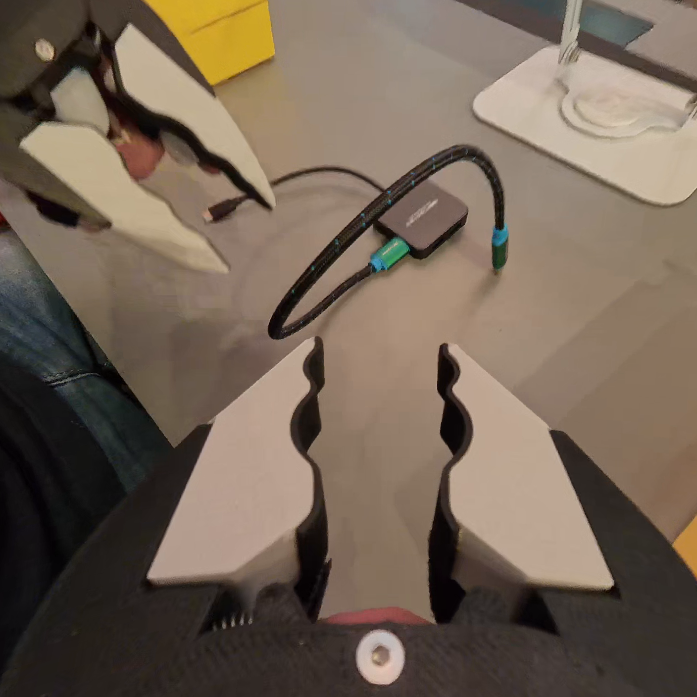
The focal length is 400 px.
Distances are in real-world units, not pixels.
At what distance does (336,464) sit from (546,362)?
6.35 inches

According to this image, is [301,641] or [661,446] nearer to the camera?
[301,641]

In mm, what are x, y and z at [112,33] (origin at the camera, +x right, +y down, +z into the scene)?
(-102, -136, 198)

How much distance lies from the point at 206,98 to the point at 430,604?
0.934ft

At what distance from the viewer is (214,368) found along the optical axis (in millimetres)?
293

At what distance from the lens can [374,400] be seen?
10.52 inches

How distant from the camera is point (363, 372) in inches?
10.99

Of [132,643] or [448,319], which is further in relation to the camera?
[448,319]

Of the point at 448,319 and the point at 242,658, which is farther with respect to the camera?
the point at 448,319

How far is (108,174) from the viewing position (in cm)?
19.9

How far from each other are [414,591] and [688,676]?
184mm

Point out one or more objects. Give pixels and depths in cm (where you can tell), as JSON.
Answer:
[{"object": "black braided hdmi cable", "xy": [327, 259]}, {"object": "small black switch box", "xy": [423, 220], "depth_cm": 33.4}, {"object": "small loose plug", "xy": [223, 209], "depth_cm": 36.7}, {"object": "thin black lead", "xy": [332, 169], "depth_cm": 39.2}]

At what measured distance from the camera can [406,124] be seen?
423 mm

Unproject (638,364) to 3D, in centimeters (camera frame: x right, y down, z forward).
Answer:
(20.3, 1.2, 26.1)

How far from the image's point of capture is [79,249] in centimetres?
36.6

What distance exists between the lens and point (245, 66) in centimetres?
48.9

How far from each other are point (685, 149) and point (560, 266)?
0.194 m

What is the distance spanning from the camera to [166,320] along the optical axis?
31.9cm
